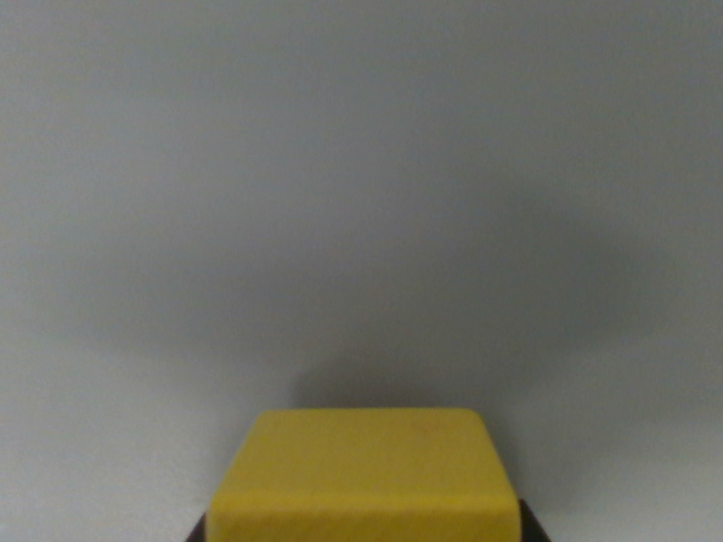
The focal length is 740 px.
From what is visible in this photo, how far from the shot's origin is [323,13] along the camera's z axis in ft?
0.48

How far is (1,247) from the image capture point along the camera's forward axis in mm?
153

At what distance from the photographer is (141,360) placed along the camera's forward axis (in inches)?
6.11

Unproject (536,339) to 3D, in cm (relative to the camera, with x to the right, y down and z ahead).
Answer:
(3.6, 1.4, 15.2)

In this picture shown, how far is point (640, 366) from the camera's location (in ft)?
0.50

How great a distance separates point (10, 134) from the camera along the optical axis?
0.15 metres

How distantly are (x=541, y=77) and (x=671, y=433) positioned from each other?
0.08m

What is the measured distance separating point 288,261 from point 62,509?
0.237 ft

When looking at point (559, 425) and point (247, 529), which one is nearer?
point (247, 529)

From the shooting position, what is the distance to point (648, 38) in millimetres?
143

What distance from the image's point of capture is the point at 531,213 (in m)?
0.15

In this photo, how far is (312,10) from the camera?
14.5cm

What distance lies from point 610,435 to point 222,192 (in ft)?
0.31

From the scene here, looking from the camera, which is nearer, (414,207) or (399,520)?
(399,520)

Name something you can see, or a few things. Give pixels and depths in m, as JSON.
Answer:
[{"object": "pale table", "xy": [365, 193], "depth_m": 0.149}, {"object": "yellow cube", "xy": [362, 484], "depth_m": 0.107}]

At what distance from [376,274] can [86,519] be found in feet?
0.27

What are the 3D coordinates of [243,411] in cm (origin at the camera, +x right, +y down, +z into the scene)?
(-2.5, 2.9, 15.6)
